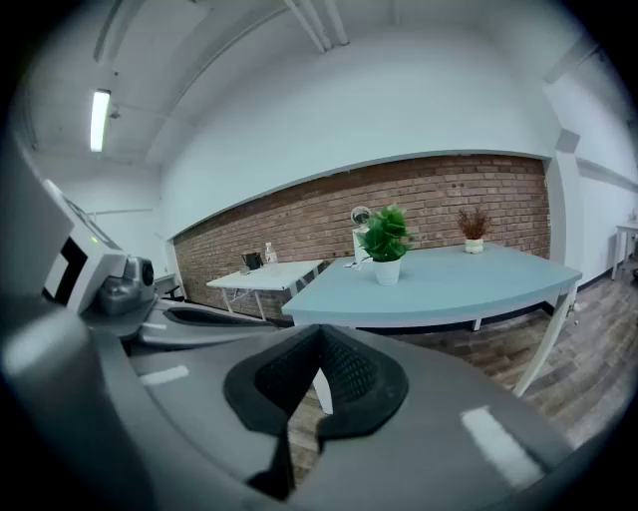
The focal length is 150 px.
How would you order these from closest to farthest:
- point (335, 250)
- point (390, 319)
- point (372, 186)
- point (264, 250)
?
point (390, 319), point (372, 186), point (335, 250), point (264, 250)

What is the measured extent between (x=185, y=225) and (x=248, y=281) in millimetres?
1854

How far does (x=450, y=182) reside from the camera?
2.674ft

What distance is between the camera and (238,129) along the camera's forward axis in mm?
1141

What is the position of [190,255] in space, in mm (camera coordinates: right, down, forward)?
(-2194, 37, 2072)

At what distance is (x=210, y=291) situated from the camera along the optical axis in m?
2.006

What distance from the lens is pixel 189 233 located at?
1.973 m

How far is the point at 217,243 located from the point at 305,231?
4.224ft

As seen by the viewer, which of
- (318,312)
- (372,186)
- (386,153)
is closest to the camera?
(318,312)

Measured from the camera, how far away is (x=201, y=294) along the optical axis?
2155 mm

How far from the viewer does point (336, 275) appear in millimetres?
748

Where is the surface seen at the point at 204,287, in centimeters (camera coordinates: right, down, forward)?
(-189.3, 57.2, 206.3)

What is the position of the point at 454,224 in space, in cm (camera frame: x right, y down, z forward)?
(94.7, -20.5, 85.8)

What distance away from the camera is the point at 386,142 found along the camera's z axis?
812 mm

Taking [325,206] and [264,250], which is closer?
[325,206]

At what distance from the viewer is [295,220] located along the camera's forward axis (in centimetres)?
127.8

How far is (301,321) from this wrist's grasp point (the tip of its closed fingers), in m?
0.418

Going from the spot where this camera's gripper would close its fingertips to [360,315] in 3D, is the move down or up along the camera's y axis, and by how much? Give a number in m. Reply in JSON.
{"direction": "down", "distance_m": 0.123}

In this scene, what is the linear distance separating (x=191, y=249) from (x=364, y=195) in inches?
104.55

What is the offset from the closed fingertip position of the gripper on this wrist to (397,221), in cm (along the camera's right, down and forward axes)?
(25.6, -15.7, 35.0)

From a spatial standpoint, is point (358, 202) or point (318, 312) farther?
point (358, 202)

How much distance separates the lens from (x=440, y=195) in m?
0.861

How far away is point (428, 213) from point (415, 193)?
0.552 feet

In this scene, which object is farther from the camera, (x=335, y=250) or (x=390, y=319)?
(x=335, y=250)

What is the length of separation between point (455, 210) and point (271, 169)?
1.440 meters

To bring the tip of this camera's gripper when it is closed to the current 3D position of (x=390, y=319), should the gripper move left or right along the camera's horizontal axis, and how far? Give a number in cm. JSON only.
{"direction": "right", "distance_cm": 19.4}

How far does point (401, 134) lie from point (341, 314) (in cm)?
112.1
